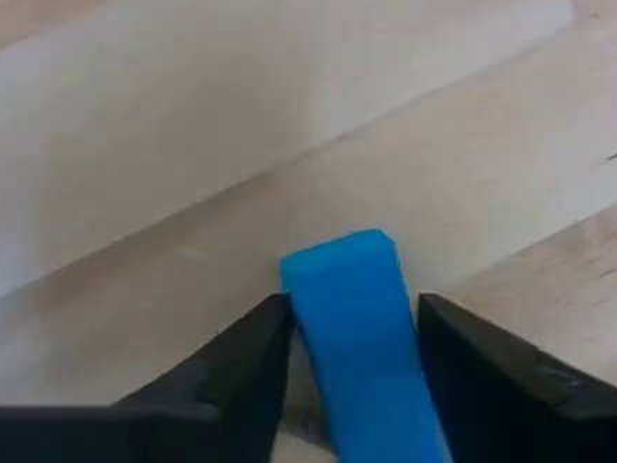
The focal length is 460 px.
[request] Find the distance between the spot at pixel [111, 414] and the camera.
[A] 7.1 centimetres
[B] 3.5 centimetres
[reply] B
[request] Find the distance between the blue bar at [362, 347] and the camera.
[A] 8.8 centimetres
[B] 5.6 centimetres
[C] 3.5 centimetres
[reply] A
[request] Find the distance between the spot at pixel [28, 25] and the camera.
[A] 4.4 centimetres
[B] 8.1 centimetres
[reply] B
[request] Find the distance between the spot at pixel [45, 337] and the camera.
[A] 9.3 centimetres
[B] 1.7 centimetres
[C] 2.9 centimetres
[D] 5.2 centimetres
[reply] A
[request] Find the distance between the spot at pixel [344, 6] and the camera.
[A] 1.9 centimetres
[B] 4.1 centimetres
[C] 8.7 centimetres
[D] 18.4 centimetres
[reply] C
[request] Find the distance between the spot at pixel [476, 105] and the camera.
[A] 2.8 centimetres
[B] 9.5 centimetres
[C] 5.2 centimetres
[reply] B
